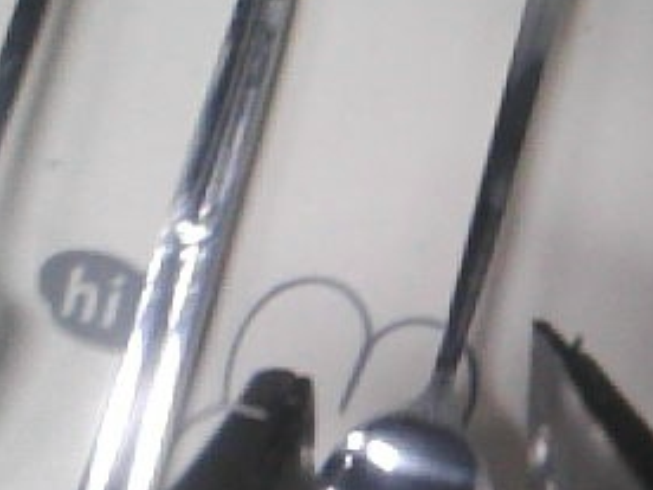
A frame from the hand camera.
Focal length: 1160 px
viewer distance to the surface at (55, 145) (inches): 9
3D distance between the surface at (199, 372) and the surface at (91, 287) (inches): 1
straight-line distance the surface at (164, 195) to the surface at (55, 145) (inches): 1
the surface at (91, 287) depth (inches): 9
dist the surface at (1, 351) to the surface at (602, 273) (inches): 5
